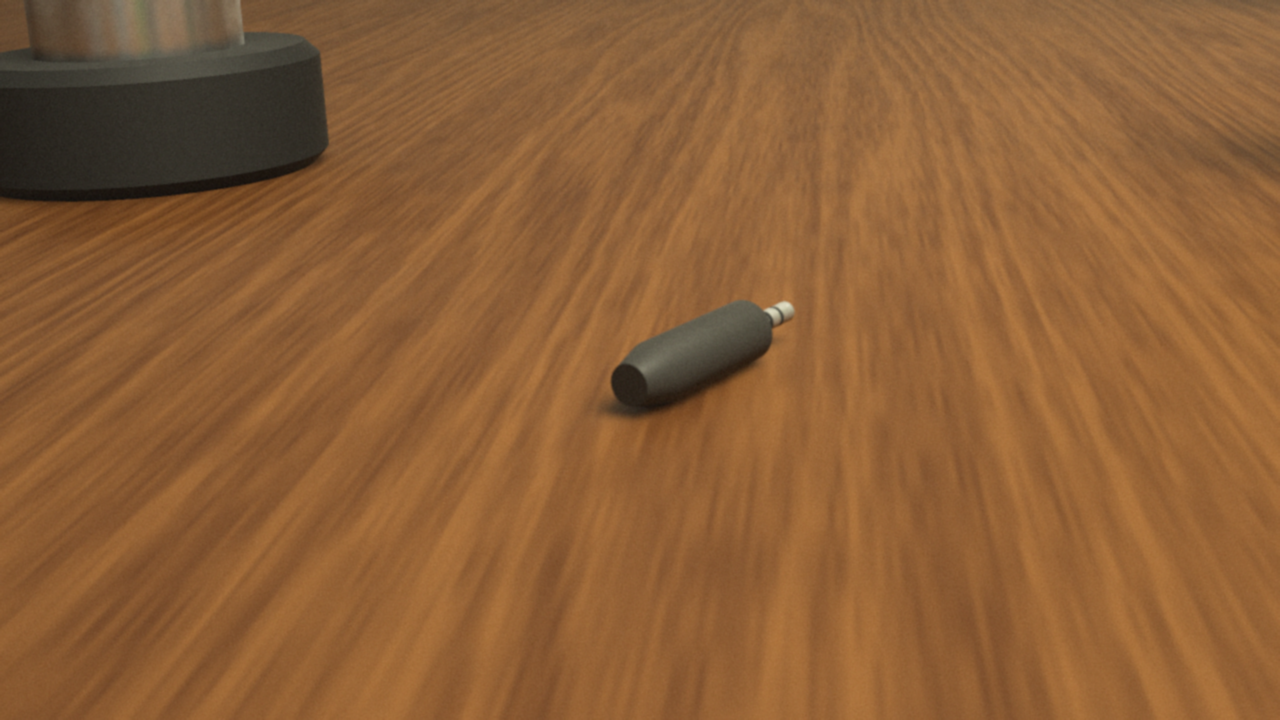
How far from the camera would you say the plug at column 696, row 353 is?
27.1 centimetres

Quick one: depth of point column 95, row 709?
18.2 centimetres

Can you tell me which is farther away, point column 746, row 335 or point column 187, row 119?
point column 187, row 119

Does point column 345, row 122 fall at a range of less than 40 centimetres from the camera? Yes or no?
no

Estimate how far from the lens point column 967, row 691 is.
17.6 centimetres

